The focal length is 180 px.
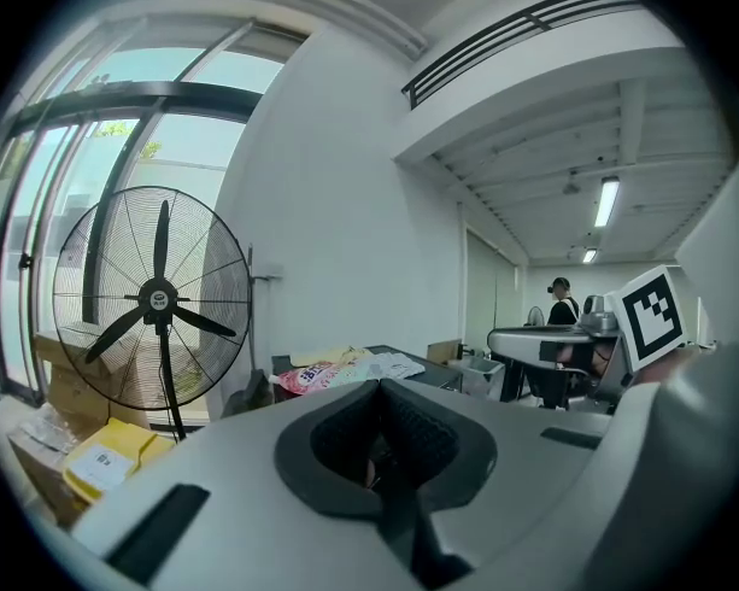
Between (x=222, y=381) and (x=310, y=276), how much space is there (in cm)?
73.1

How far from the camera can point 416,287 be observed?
1555 mm

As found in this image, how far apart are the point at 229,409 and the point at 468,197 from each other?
10.235 ft

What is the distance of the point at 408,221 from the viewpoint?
4.903 ft

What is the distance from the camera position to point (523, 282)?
14.718ft

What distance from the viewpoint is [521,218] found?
8.189ft

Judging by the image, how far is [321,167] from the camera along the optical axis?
1.023 meters

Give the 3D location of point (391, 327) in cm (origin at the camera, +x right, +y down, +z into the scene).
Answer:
(16.7, 24.7, 138.4)

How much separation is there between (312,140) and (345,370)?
1.372 metres

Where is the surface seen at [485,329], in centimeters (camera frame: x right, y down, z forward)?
(204.2, 61.3, 287.2)

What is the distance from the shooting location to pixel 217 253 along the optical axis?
65.2cm

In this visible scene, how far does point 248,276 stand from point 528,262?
21.478 ft

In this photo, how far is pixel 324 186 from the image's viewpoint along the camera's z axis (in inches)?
41.21

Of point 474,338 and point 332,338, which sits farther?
point 474,338

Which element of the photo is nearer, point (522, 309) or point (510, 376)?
point (510, 376)

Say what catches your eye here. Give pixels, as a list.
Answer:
- distant person (563,304)

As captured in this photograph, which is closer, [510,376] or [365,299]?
[365,299]

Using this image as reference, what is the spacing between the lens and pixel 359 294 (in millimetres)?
1220
